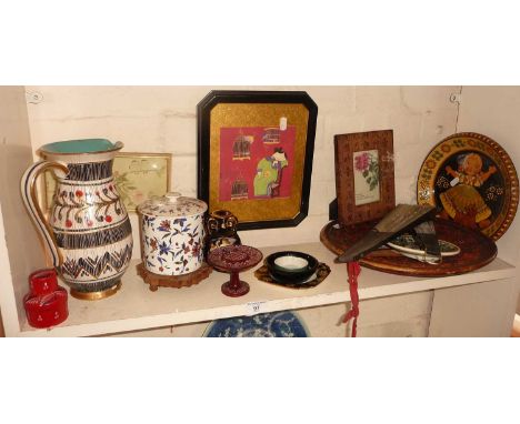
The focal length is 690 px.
Input: Range to the red ribbon (metres)? Number only.
Output: 1.4
Input: Farther one, the wooden tray at (407, 265) or the blue and white plate at (259, 326)?
Output: blue and white plate
Input: Depth estimate for the ceramic jug, please. Use metres. Number only.
Output: 1.3
Input: Depth reading at the lidded ceramic jar (metres)? Number only.
Output: 1.3
Input: Estimate how far from the lens the spot at (190, 178) is. Use metres. Number only.
Output: 1.5
Input: Work out how far the spot at (82, 319) is from the camera's viewpoint. Use metres. Number only.
Output: 1.3
Input: Which of the two, the spot at (360, 286) or the spot at (458, 104), is further from the camera?
Output: spot at (458, 104)
